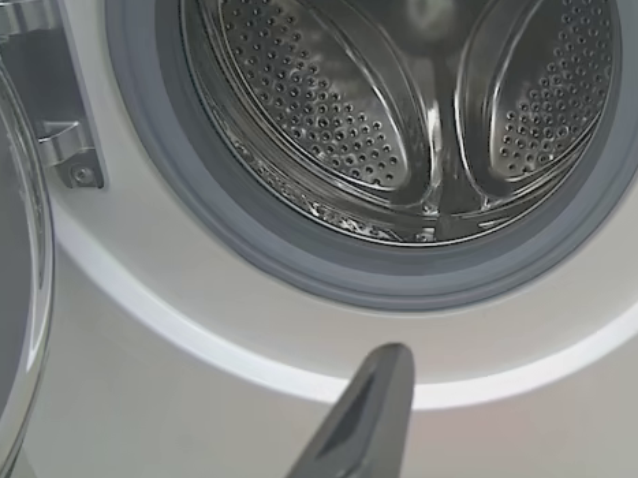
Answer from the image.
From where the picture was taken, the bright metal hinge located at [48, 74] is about 0.47 m away.
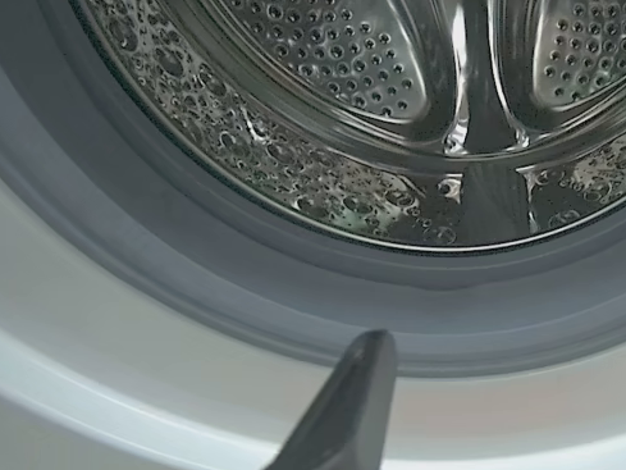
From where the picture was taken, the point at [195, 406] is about 0.33 m away.
